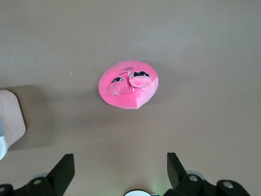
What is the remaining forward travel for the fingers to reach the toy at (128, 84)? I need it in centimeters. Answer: 25.7
